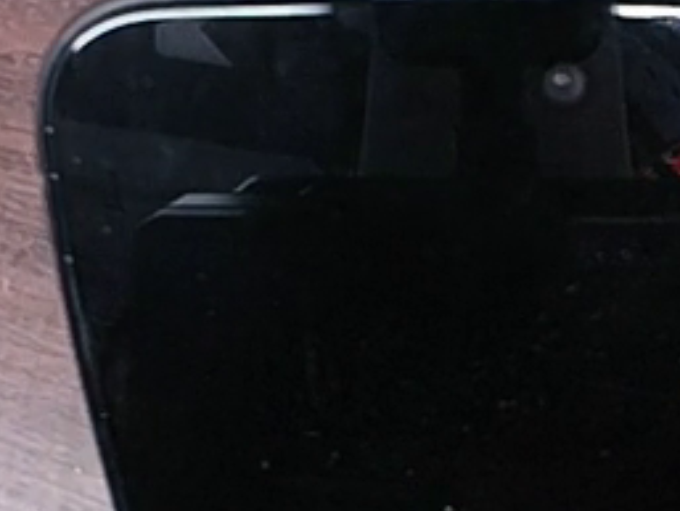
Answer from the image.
Q: What's the camera's distance to the phone at (477, 385) in m?
A: Estimated at 0.079 m.
Q: What's the distance from my viewpoint to point (443, 260) in m?
A: I'd say 0.075 m.
Q: So how far away from us is point (392, 51) in this picture in m?
A: Point (392, 51) sits about 0.070 m away.
Q: Of the two, point (461, 422) and point (43, 324), which one is farther back?
A: Point (43, 324) is the more distant one.
Q: From this vantage point, how far off is point (297, 348) in m?
A: The camera is 0.080 m from point (297, 348).
